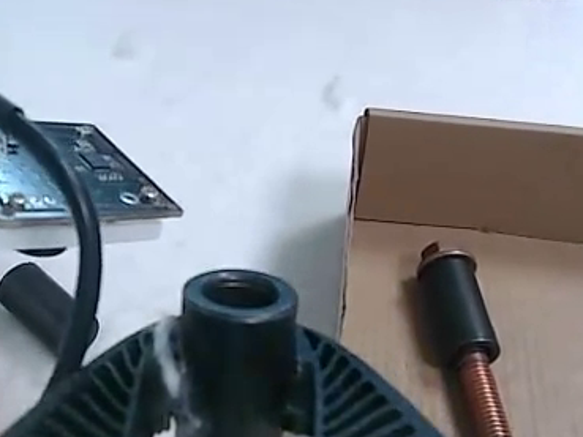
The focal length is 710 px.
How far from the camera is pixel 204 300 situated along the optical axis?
0.116 meters

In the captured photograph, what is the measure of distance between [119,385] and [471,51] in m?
0.412

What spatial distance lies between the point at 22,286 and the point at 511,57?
343mm

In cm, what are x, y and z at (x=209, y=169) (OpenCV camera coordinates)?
(-4.3, -2.5, 36.6)

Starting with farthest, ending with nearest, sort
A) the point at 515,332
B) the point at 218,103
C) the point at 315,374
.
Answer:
1. the point at 218,103
2. the point at 515,332
3. the point at 315,374

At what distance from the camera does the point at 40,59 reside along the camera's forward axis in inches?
16.64

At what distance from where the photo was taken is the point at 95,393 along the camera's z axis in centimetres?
10.7

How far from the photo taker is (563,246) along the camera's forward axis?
1.086 ft

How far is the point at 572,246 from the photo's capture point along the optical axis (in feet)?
1.086

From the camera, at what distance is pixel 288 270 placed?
322mm

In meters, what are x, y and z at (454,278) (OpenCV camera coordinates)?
(0.064, 0.024, 0.286)

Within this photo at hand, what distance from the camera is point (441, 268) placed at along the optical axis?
292mm

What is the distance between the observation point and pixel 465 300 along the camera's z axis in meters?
0.278

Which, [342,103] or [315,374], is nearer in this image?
[315,374]

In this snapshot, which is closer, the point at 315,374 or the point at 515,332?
the point at 315,374

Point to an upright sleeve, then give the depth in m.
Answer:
(239, 319), 0.112 m

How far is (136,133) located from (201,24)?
121 mm

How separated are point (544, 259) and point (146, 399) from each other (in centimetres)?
25.4

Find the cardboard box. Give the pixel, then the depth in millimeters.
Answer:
(560,186), 309 millimeters
